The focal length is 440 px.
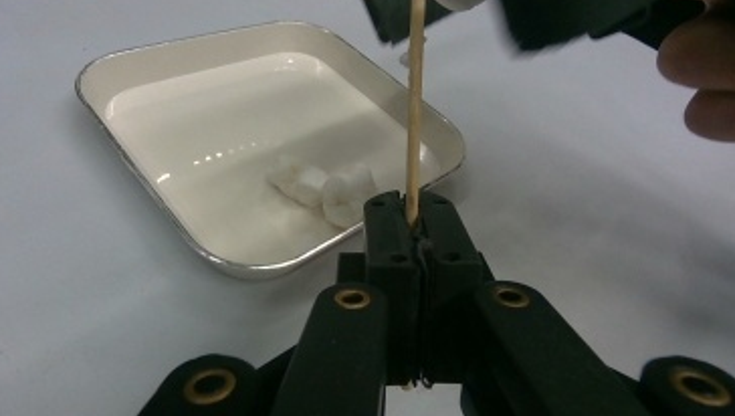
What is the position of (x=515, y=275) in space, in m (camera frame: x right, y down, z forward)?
(0.069, 0.032, 0.204)

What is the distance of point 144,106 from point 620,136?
304 mm

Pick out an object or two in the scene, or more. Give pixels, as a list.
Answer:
- thin wooden skewer (414,104)

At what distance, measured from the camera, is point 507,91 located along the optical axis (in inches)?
12.39

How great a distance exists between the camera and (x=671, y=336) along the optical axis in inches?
7.90

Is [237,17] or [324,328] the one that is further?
[237,17]

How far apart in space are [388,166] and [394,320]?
16.0 cm

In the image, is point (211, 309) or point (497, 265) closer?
point (211, 309)

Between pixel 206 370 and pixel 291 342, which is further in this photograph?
pixel 291 342

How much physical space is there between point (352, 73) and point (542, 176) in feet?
0.425

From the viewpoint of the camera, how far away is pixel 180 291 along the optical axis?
0.531ft

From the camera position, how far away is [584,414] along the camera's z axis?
0.049 metres

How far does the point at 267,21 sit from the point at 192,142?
0.453ft

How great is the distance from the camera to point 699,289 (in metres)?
0.224

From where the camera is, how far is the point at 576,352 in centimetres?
6.0

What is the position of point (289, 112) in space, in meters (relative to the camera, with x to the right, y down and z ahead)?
(-0.043, -0.053, 0.243)

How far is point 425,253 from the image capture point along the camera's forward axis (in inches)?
3.26

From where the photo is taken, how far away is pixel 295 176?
0.634ft
